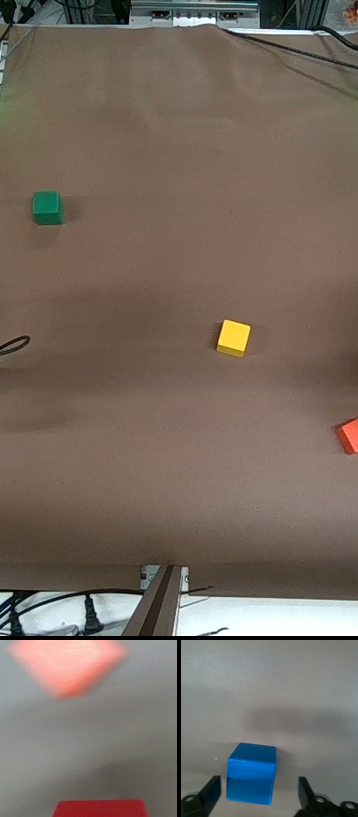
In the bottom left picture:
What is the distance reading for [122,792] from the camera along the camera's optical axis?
297 mm

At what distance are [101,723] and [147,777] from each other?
0.066 meters

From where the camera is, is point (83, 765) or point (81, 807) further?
point (83, 765)

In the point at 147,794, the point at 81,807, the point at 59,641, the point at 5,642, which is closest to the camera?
the point at 81,807

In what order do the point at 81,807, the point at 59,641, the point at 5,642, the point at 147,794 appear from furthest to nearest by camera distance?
the point at 147,794 > the point at 5,642 > the point at 59,641 > the point at 81,807

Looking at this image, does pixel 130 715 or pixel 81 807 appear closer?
pixel 81 807

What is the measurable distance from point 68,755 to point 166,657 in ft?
0.392

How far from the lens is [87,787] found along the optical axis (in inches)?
11.66

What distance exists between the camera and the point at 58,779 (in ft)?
0.965

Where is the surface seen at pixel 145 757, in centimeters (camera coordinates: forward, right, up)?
(29.1, 5.1, -2.6)

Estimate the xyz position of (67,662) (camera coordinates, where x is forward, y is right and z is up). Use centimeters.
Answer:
(22.9, -1.4, 4.5)

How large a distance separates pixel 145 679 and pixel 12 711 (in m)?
0.116

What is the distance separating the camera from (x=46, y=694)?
28.2cm

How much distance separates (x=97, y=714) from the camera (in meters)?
0.285

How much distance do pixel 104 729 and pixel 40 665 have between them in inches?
3.35

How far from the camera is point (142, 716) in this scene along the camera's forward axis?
0.285 metres

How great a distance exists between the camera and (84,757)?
0.291 m

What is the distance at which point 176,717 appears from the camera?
285 millimetres

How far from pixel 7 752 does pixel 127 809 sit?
0.150m

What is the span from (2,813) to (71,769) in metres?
0.073

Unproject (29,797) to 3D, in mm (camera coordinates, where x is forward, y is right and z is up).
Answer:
(297, -52, -61)

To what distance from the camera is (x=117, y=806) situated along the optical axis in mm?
177
